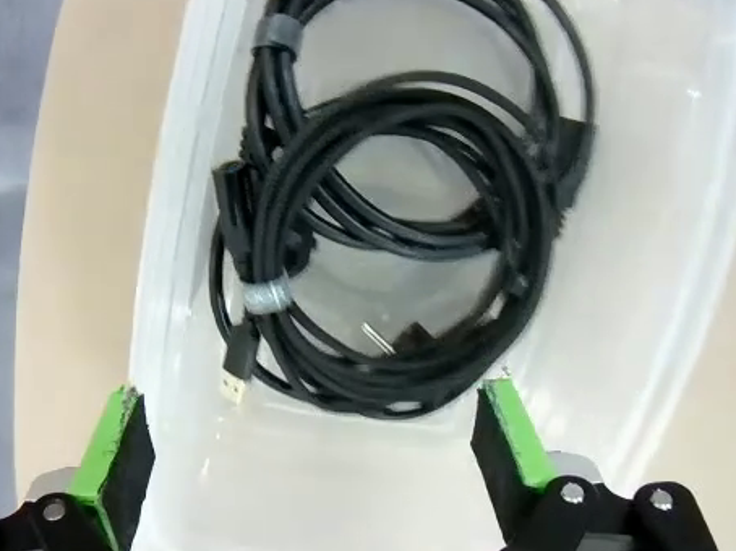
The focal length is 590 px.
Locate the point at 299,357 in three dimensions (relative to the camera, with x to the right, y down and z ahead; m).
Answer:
(-0.028, 0.033, 0.236)

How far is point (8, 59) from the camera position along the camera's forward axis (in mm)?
984

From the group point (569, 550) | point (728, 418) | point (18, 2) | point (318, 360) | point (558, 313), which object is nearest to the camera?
point (569, 550)

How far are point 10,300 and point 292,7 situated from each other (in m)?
1.21

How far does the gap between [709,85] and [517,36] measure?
9.1cm

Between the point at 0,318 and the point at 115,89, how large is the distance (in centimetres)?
114.2

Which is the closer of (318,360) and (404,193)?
(318,360)

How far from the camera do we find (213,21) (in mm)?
152

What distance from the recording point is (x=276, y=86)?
20.9 cm

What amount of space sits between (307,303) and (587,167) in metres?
0.16

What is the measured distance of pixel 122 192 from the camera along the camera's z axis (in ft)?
0.90

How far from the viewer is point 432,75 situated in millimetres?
256

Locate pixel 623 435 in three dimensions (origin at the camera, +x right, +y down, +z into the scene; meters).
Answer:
(0.112, 0.070, 0.234)

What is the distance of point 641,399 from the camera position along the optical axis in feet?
0.75

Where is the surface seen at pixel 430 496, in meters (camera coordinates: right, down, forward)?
(0.042, 0.142, 0.359)

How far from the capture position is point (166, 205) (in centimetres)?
16.3

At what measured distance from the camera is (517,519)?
0.11 m

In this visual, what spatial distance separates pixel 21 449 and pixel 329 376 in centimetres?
21.9

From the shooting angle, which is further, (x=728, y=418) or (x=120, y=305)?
(x=728, y=418)

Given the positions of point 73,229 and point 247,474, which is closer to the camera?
point 73,229

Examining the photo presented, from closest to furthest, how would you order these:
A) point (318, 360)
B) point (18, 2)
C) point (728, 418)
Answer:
point (318, 360)
point (728, 418)
point (18, 2)

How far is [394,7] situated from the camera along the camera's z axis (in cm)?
25.9
